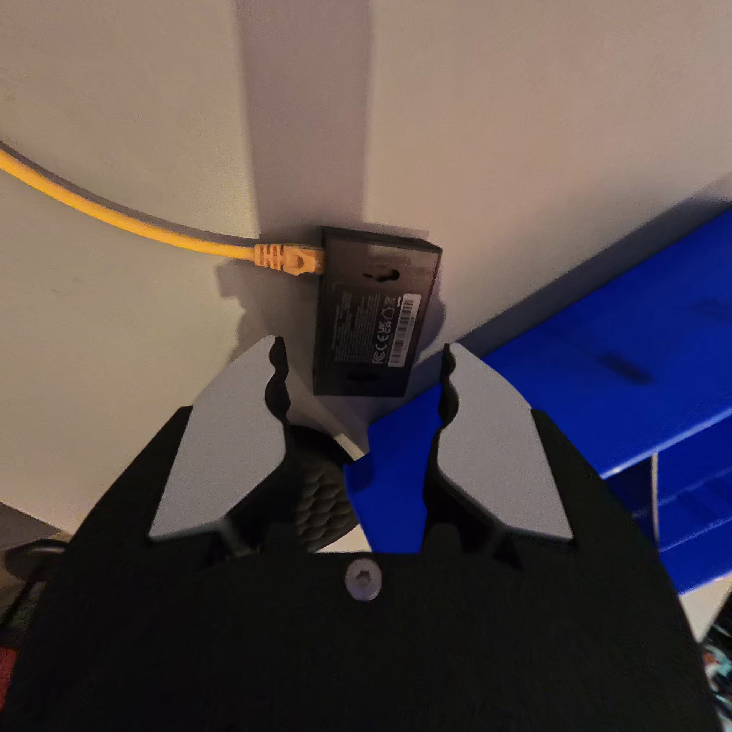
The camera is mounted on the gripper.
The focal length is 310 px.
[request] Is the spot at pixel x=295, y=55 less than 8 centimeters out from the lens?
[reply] no
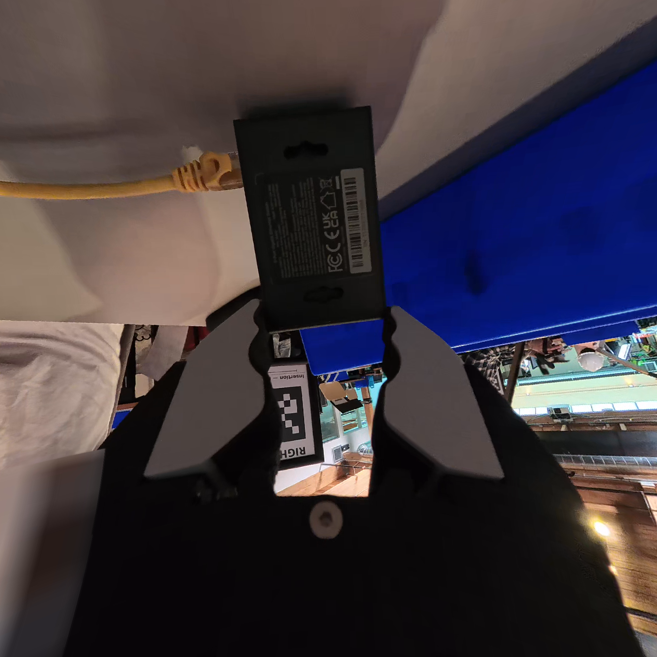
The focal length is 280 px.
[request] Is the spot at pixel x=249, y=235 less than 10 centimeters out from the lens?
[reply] no
